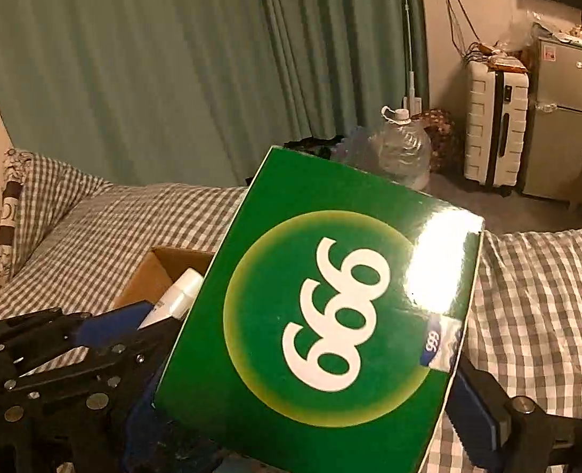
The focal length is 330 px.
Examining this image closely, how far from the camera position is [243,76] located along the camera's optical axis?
5.419 ft

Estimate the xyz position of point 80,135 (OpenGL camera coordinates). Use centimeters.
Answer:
(-71.3, 34.3, -90.8)

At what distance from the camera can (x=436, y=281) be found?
8.7cm

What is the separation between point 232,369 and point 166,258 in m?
0.21

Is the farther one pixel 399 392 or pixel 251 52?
pixel 251 52

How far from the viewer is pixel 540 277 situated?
273 mm

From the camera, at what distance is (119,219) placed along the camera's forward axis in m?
0.56

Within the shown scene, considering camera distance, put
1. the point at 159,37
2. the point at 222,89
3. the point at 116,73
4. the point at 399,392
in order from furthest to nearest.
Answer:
the point at 222,89, the point at 159,37, the point at 116,73, the point at 399,392

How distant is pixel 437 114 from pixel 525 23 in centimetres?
75.5

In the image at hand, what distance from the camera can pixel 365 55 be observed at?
66.16 inches

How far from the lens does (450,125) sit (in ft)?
4.81

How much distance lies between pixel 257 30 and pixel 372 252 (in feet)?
6.63

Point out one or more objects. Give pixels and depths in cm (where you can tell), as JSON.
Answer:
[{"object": "patterned pillow", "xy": [0, 229]}, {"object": "cardboard box", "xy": [157, 271], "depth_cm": 27.3}]

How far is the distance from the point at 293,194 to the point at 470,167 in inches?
62.44

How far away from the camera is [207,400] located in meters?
0.08

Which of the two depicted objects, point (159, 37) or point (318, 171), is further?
point (159, 37)

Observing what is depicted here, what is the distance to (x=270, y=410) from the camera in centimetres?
7.6

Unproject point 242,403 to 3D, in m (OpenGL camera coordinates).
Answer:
(-0.013, -0.043, -0.077)
